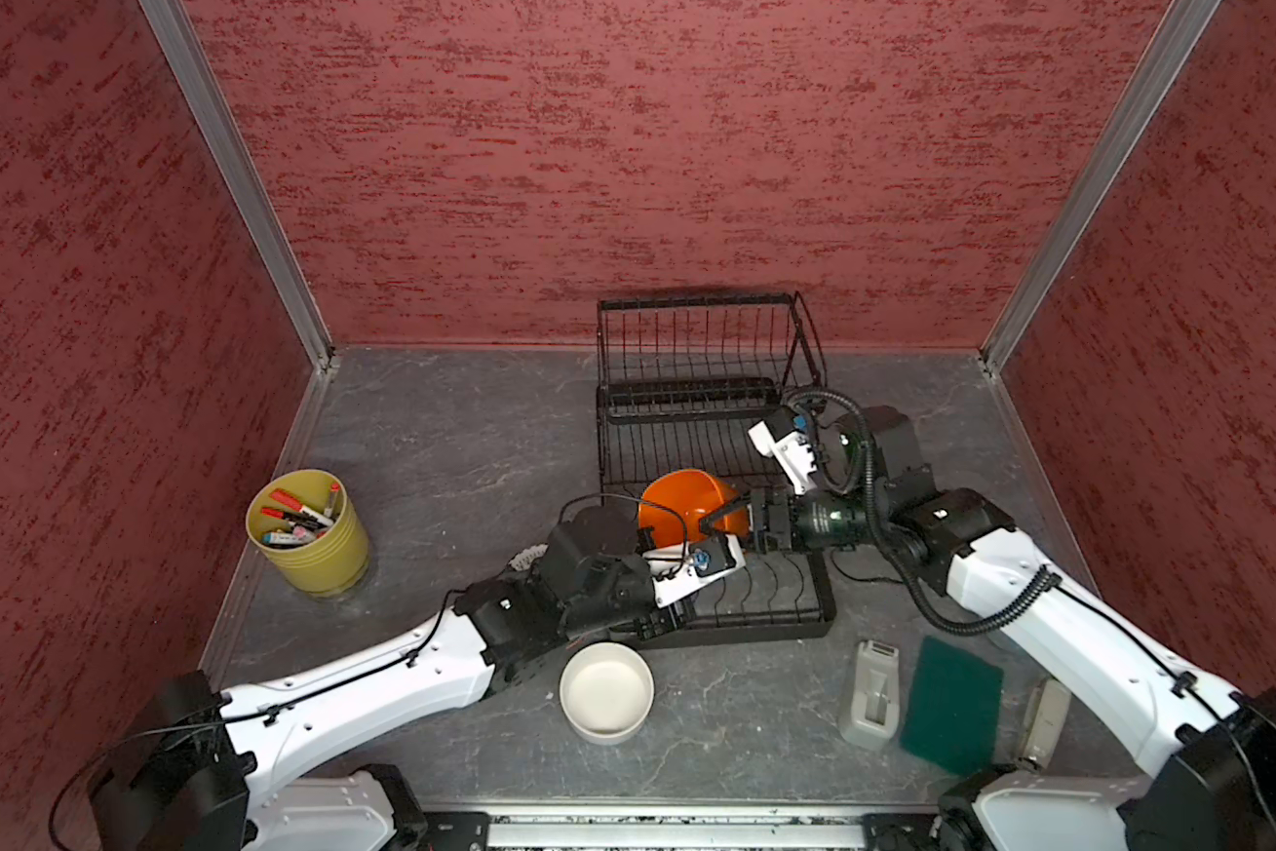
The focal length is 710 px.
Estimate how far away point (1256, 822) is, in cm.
40.7
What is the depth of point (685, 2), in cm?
82.8
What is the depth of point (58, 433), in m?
0.695
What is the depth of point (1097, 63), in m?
0.897
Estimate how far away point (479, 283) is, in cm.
116.2
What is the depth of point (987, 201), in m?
1.045
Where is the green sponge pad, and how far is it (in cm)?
(952, 712), 85.2 cm
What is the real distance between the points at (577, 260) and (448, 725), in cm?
69.0
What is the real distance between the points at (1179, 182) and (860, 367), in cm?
49.5
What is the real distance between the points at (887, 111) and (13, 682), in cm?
115.3
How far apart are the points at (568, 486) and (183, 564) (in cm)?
50.8
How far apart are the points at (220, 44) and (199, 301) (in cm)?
32.1
